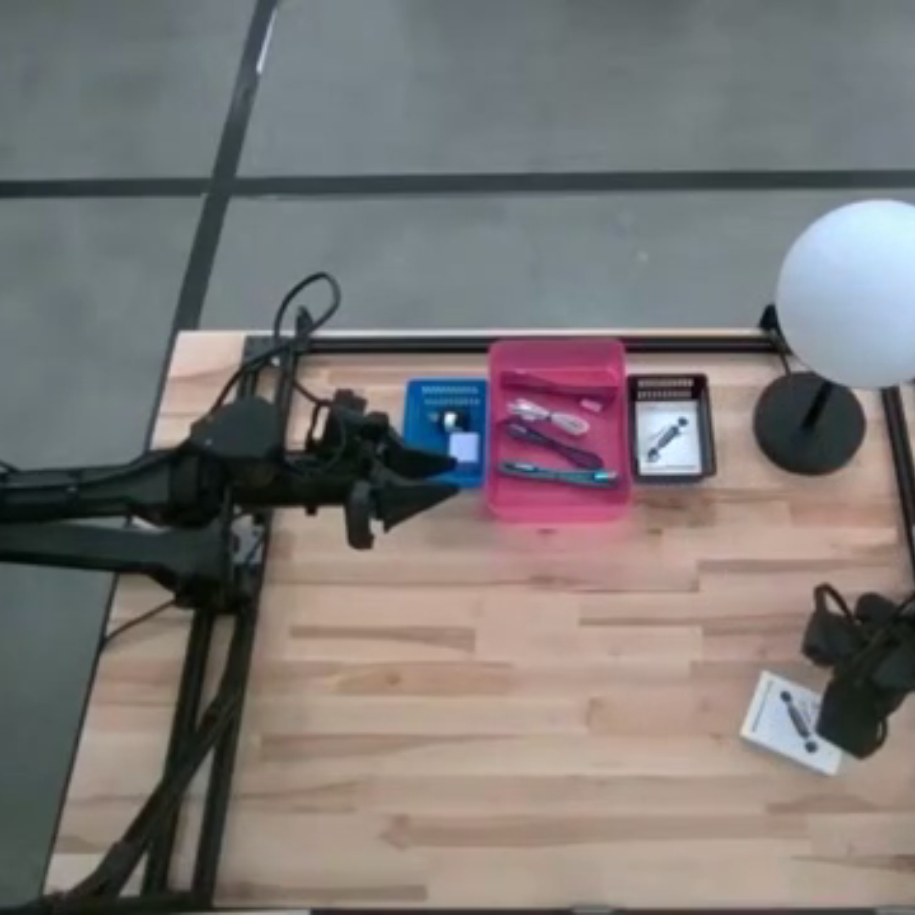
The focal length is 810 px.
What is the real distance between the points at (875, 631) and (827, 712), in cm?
9.9
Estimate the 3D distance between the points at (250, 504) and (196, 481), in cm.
5.1
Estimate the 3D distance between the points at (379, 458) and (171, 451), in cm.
19.1
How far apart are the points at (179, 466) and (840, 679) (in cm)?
65.4
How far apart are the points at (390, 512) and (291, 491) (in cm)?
9.5
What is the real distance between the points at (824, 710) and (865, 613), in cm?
12.8
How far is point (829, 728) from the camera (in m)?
0.836
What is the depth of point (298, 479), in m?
0.757
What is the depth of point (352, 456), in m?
0.767
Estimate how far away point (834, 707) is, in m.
0.847
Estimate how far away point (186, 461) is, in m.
0.751
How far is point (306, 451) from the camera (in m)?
0.773
